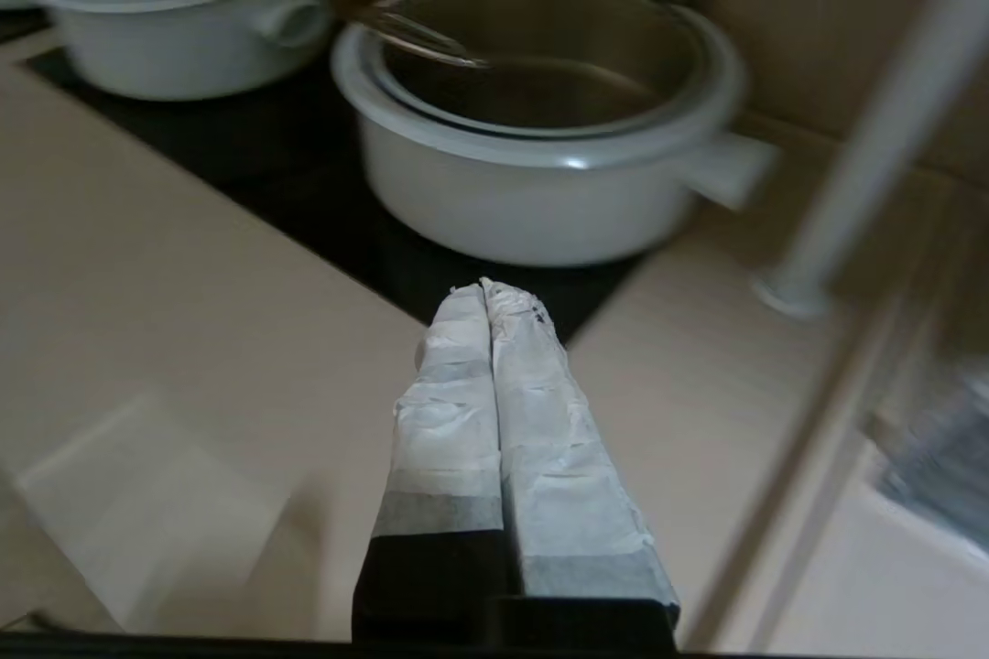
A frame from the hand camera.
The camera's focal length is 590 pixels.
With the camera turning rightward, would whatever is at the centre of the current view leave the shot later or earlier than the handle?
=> Earlier
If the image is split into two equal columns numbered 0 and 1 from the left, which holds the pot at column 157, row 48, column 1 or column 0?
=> Column 0
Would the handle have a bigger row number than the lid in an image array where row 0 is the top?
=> Yes
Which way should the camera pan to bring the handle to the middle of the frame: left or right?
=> Right
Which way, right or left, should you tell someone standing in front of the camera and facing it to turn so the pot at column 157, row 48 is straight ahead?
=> Right
